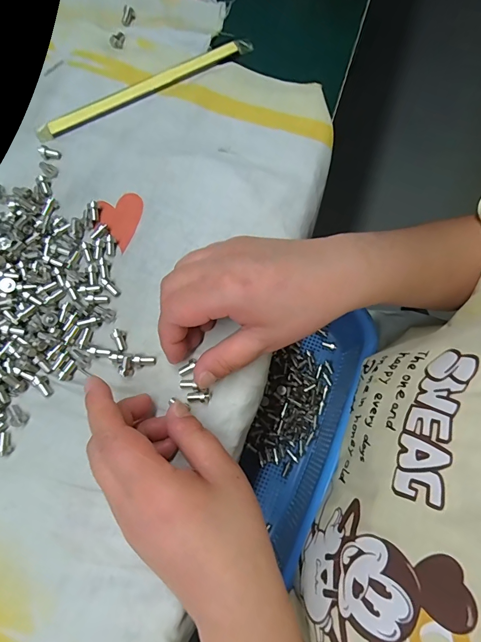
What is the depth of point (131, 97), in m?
0.311
